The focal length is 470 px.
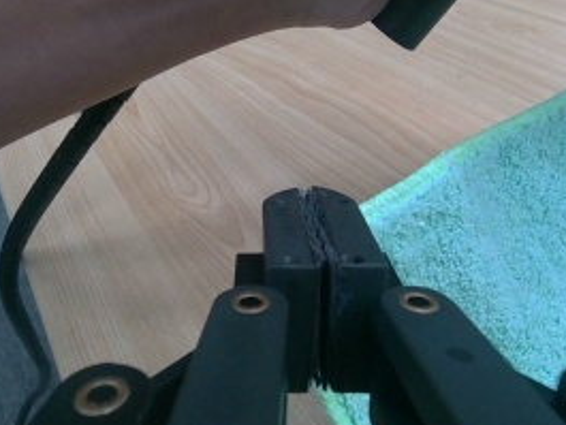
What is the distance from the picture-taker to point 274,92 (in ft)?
1.12

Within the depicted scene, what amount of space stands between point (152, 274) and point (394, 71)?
0.23m

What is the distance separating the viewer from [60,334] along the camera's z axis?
210mm

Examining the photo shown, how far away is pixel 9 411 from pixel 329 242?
987 millimetres

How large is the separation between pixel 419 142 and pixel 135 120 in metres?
0.20

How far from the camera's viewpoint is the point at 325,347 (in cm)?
8.2

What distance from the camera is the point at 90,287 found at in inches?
8.95

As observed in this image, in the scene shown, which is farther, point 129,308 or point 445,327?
point 129,308

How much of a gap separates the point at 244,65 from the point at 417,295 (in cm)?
33.6

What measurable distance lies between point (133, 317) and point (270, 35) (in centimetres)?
29.6

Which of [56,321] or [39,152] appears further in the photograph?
[39,152]

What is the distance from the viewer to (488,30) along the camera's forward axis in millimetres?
384

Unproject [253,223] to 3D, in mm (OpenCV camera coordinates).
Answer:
(-16, 6, 249)

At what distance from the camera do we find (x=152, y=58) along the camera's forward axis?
14.0cm

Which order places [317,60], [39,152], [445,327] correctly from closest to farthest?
[445,327] < [39,152] < [317,60]

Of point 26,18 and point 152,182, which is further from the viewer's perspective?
point 152,182

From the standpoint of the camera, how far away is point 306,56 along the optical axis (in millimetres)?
379

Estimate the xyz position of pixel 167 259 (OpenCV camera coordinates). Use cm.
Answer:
(-5.9, 2.4, 23.6)

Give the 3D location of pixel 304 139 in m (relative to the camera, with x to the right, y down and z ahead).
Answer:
(0.014, -0.047, 0.299)

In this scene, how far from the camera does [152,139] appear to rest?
0.31 m

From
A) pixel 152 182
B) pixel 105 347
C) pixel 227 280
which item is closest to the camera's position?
pixel 105 347

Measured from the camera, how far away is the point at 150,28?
0.13 m

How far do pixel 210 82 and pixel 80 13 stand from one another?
0.801ft
